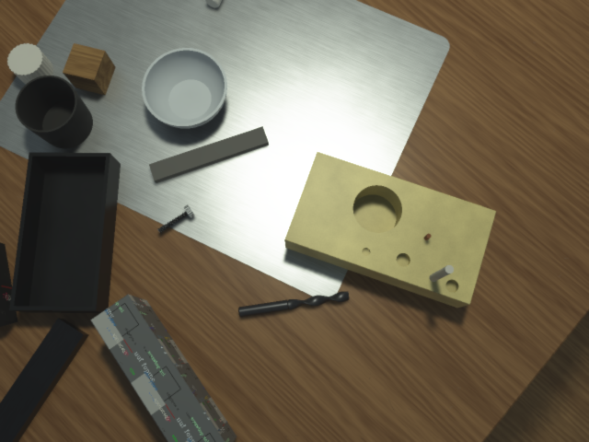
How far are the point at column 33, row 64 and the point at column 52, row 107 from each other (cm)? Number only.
4.9
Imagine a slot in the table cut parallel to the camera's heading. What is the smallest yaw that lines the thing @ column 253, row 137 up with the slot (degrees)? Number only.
71
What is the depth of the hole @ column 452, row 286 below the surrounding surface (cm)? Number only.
0.9
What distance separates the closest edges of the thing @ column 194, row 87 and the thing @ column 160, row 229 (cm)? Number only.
8.3
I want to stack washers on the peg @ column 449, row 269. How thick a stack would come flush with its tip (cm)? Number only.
6.0
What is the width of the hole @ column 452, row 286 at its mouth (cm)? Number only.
1.3
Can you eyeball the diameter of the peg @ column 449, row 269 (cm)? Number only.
0.8
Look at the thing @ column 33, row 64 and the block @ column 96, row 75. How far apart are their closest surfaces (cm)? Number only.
3.1
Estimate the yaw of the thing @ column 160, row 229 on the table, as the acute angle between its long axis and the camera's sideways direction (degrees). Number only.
34
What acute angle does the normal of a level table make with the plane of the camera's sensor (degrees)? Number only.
77
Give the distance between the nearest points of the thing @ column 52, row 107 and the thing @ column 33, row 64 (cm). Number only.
2.8
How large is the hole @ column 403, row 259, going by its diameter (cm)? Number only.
1.4
